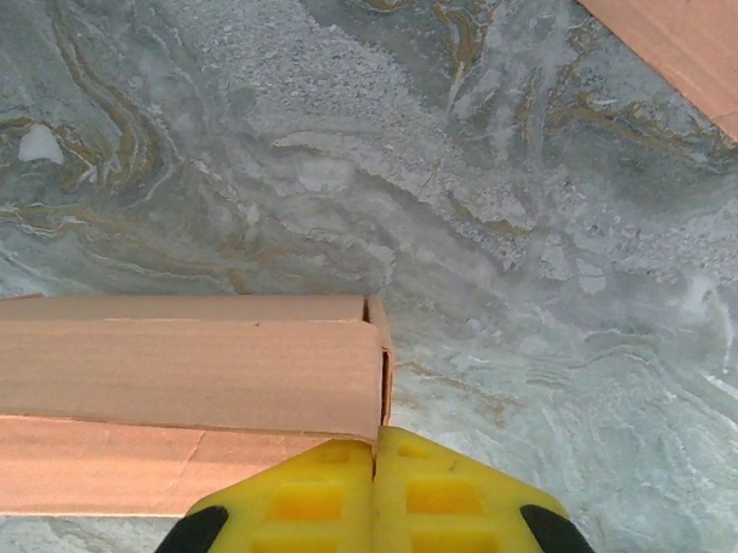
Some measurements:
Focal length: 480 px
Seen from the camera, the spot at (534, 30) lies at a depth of 20.3cm.
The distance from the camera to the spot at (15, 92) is 21.6cm.
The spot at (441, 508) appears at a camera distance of 7.3cm.
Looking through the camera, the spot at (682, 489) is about 20.8cm away.
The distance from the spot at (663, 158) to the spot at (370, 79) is 13.1cm.
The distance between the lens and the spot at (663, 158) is 20.2cm.
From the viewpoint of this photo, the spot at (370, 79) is 20.8cm away.
